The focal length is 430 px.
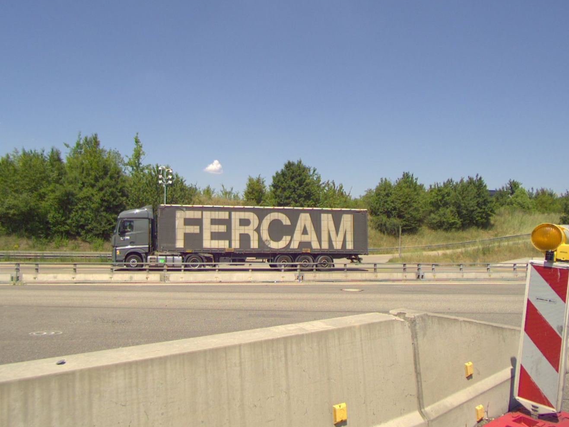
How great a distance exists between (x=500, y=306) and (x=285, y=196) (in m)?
41.5

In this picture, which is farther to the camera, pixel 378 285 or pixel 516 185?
pixel 516 185

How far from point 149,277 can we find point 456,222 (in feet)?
188

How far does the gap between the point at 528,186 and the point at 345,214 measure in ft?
229

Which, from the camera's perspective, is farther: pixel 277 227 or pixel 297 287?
pixel 277 227

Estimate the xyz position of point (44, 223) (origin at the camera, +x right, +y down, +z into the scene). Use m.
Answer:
(-21.82, 0.86, 36.59)

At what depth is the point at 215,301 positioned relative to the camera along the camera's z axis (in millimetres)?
9635

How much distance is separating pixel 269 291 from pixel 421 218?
178 ft

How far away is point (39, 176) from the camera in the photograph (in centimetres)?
3843

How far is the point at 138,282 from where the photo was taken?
15657mm

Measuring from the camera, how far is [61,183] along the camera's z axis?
38.4 metres

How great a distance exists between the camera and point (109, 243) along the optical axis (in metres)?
36.8

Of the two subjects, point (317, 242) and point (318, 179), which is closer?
point (317, 242)

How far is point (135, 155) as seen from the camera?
51998mm

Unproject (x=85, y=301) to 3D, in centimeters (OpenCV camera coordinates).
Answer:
(-455, 195, 927)

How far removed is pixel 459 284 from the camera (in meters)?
16.4

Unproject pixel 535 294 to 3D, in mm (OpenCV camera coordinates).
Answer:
(1908, 598, 3481)

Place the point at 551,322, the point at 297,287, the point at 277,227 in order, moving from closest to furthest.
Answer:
the point at 551,322 < the point at 297,287 < the point at 277,227

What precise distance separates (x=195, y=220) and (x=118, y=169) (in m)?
17.8

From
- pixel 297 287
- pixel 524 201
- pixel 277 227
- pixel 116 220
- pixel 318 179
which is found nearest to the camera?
pixel 297 287

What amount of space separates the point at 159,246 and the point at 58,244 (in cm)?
1581

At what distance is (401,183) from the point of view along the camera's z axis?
200 feet

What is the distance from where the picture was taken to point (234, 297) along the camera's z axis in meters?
11.0
